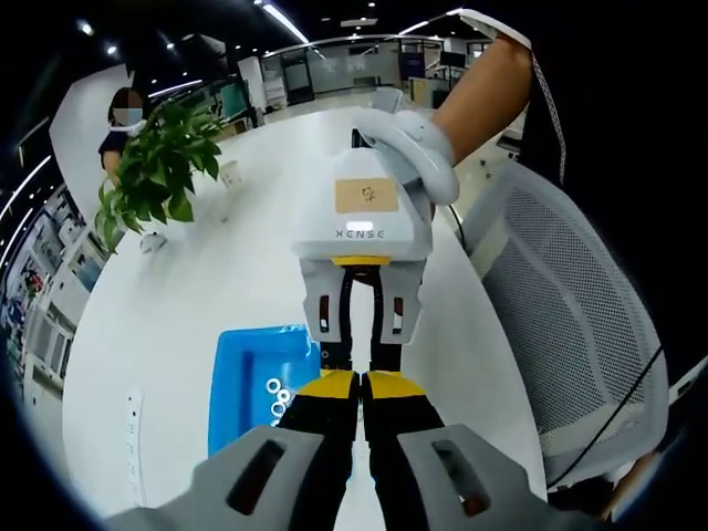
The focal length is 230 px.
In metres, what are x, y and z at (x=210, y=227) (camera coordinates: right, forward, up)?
(-0.370, 0.499, 0.100)

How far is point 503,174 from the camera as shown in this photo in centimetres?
27.8

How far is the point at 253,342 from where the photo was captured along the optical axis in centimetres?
25.3

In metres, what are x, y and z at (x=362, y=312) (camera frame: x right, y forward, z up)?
(0.006, 0.303, -0.060)

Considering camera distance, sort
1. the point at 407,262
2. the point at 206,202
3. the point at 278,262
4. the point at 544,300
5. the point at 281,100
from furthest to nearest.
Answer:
the point at 281,100 > the point at 206,202 > the point at 278,262 > the point at 544,300 > the point at 407,262

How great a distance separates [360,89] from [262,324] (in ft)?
21.232

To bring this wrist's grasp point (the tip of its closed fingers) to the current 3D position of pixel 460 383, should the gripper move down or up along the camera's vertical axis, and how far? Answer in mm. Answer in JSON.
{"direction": "down", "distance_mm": 73}

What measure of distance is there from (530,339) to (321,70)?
6.585 m

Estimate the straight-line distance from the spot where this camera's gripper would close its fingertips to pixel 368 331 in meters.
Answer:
0.170

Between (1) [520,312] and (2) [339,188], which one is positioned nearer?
(2) [339,188]

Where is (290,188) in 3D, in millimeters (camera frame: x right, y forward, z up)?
(-172, 557, 200)

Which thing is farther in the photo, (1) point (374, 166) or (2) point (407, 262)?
(2) point (407, 262)

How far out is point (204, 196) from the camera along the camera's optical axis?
2.102ft

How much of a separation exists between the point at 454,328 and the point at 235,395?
0.285 meters

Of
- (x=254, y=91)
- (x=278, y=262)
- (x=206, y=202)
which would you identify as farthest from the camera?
(x=254, y=91)

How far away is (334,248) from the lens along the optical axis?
9.6cm

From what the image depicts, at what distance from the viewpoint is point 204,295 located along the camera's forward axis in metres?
0.352

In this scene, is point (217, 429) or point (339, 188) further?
point (217, 429)

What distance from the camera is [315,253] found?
3.94 inches

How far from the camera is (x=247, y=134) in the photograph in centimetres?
122.4

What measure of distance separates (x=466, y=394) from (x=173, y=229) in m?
0.794

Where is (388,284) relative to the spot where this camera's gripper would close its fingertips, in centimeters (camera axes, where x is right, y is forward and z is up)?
(1.8, 4.3, 4.6)

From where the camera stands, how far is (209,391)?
0.779 ft

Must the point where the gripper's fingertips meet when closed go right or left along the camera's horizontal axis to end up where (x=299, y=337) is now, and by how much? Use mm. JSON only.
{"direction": "left", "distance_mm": 69}

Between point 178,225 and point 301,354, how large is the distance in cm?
59.6

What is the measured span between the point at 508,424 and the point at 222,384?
327mm

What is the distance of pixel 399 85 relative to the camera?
4.605m
